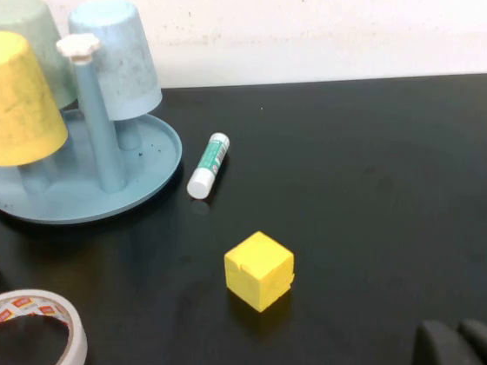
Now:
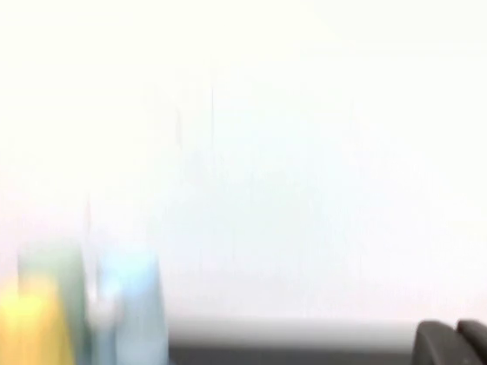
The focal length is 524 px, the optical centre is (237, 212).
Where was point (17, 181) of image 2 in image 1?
out of view
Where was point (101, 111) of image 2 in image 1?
out of view
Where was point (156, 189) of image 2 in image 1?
out of view
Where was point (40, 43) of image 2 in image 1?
out of view
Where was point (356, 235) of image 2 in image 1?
out of view
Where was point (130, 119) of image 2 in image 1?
out of view
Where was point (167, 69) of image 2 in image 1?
out of view
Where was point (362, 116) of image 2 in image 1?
out of view
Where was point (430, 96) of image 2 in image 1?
out of view
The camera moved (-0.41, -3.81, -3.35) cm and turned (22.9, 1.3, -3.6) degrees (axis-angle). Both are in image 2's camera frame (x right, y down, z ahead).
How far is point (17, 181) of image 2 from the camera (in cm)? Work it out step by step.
In image 1: out of view, so can't triangulate
Depth ~ 58.1 cm
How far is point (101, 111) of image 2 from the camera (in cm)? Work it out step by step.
In image 1: out of view, so can't triangulate
Depth ~ 54.8 cm
